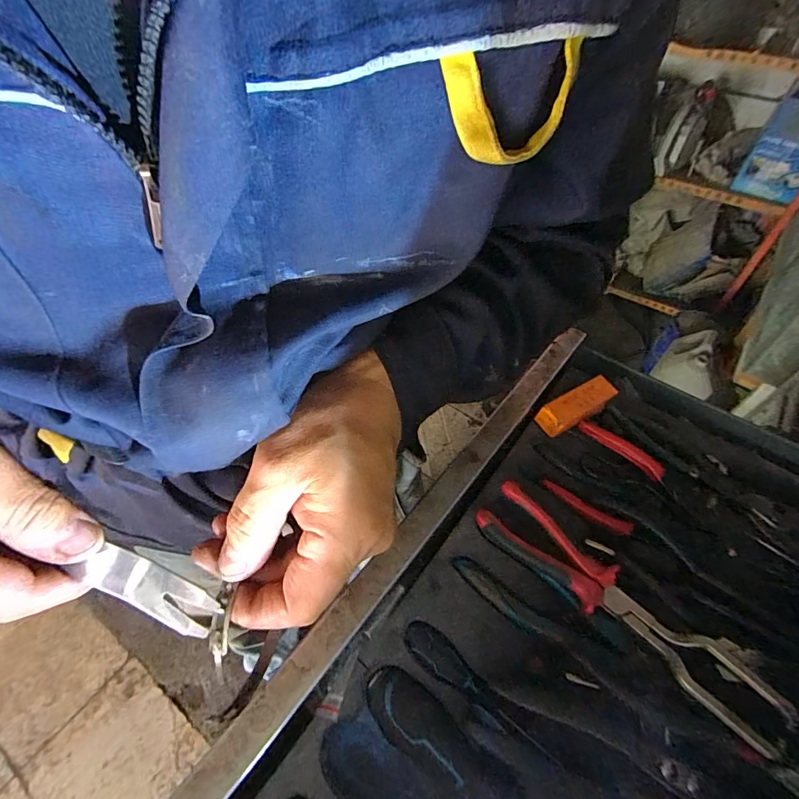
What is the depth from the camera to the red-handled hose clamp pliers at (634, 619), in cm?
29.4
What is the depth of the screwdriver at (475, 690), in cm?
27.9
